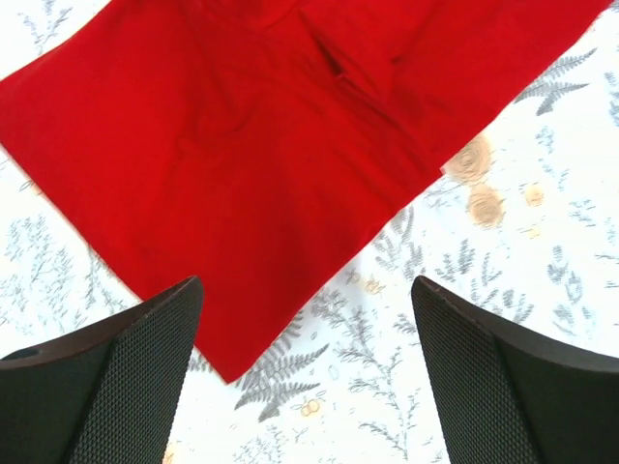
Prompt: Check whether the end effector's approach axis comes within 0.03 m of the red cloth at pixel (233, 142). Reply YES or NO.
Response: NO

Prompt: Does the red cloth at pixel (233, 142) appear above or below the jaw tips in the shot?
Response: above

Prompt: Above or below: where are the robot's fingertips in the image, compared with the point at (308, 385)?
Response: above

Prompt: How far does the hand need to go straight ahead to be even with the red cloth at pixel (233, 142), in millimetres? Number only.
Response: 134

